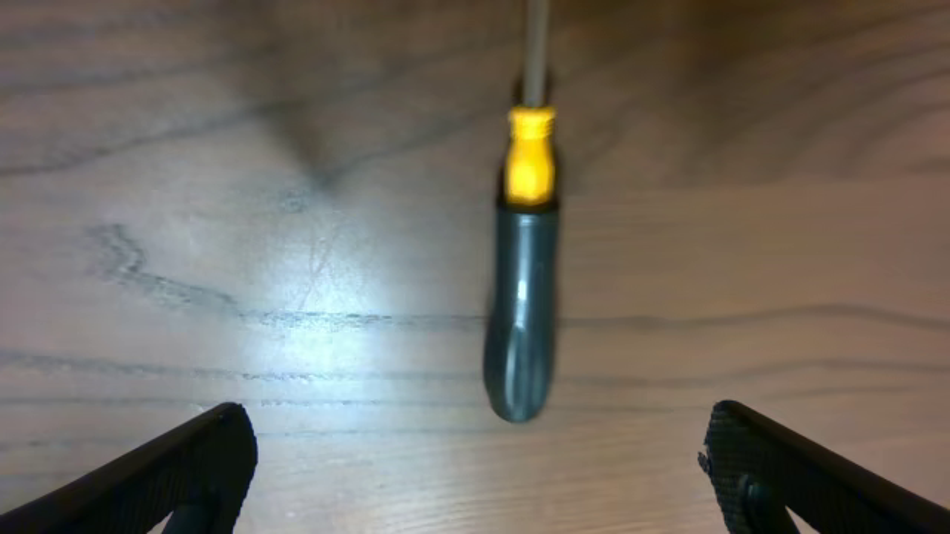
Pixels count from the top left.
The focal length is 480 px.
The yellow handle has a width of 1.1 centimeters.
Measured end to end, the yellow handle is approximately 2.3 centimeters.
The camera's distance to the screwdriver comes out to 13.9 centimeters.
